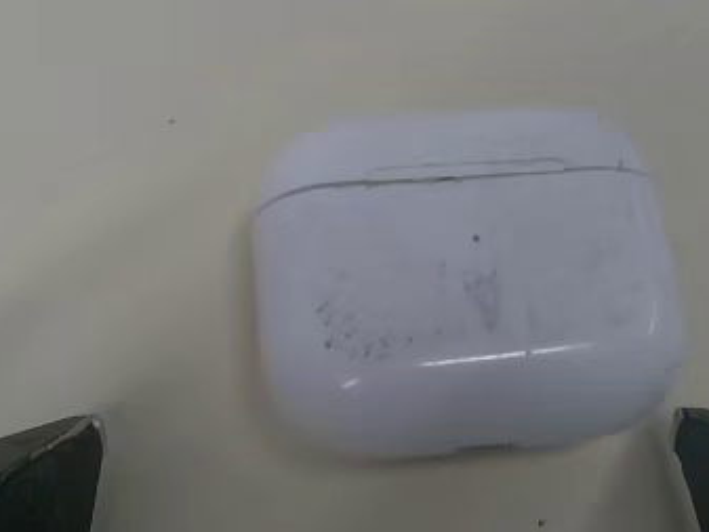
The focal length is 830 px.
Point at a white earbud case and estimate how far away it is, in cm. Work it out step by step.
Location: (459, 305)
Endpoints: (253, 298), (674, 269)
Apparent span = √((674 − 253)² + (298 − 269)²) = 422 px
Real span ≈ 4.7 cm
Distance = focal length × real span / apparent span = 830 × 4.7 / 422 = 9.2 cm
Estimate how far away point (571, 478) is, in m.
0.103
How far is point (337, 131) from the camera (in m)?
0.100
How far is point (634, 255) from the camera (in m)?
0.090
